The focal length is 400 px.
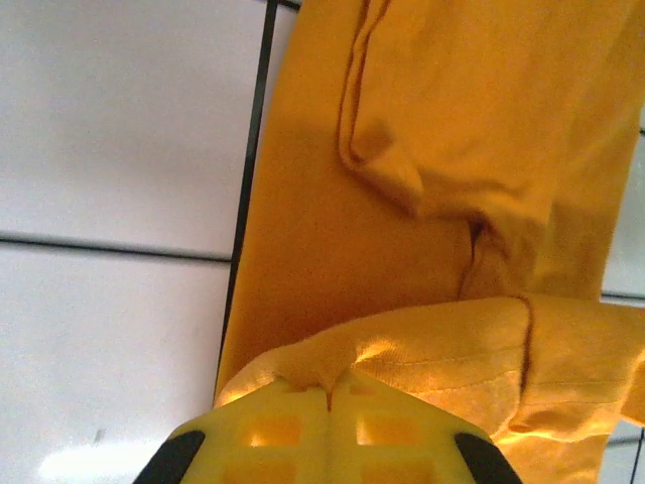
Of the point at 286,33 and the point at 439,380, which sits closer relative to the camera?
the point at 439,380

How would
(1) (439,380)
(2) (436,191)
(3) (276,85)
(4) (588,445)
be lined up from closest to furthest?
(1) (439,380)
(3) (276,85)
(2) (436,191)
(4) (588,445)

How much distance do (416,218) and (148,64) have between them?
0.395 ft

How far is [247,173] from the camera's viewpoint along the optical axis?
0.154 m

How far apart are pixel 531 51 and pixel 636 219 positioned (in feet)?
0.449

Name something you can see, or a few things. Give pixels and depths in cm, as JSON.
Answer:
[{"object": "tabletop", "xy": [111, 151], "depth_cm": 13.6}, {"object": "t-shirt", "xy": [403, 203], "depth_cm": 17.1}]

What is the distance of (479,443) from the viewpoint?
0.061 metres

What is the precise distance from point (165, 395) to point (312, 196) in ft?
0.316

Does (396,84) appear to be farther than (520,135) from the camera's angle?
No

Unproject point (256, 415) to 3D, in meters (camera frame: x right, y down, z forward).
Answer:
(-0.011, 0.031, 0.071)

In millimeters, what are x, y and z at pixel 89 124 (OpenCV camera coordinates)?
(-78, -40, 132)

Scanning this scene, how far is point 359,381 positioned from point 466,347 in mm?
56

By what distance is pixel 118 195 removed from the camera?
0.454ft

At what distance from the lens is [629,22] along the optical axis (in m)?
0.208

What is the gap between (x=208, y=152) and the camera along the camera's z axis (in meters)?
0.148

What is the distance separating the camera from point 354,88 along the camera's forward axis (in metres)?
0.159

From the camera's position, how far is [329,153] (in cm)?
15.8

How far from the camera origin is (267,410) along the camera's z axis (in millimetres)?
71
